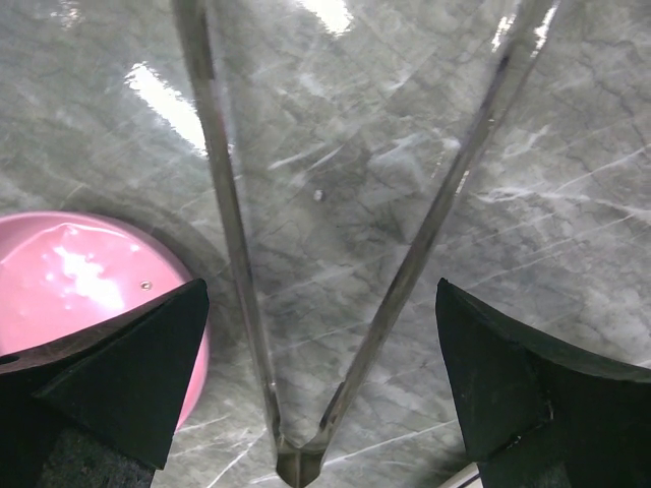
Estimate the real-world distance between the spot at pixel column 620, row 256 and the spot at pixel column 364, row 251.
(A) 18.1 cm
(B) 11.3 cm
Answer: (B)
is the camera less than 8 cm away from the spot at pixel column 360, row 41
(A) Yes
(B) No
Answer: (B)
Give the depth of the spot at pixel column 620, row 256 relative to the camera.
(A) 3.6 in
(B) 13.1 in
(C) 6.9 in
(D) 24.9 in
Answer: (C)
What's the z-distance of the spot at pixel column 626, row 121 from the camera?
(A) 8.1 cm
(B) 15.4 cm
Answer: (B)
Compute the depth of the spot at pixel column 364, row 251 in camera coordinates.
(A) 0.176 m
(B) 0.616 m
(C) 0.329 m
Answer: (A)
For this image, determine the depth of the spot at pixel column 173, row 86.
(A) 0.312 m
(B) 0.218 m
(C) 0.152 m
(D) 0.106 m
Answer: (C)
